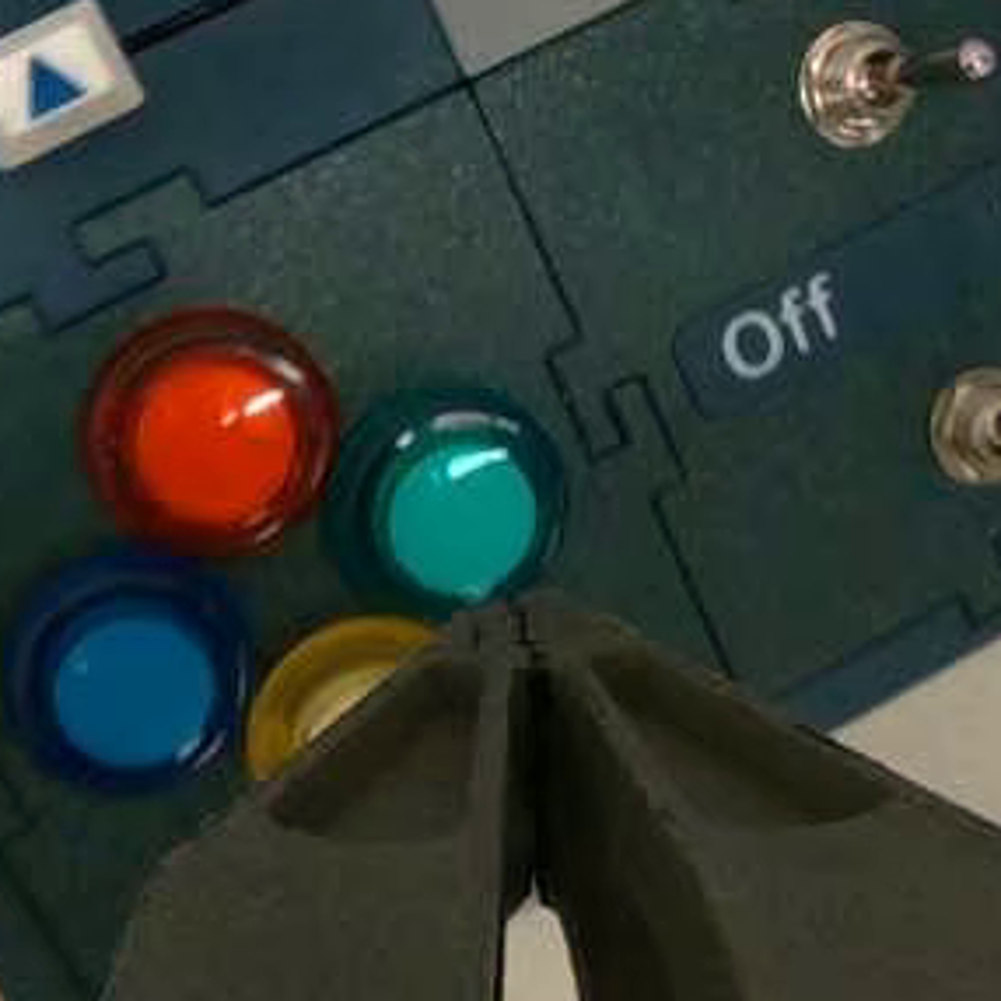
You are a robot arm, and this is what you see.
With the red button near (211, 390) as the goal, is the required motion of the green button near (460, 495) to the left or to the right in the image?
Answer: left
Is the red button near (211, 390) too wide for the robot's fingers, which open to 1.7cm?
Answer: yes
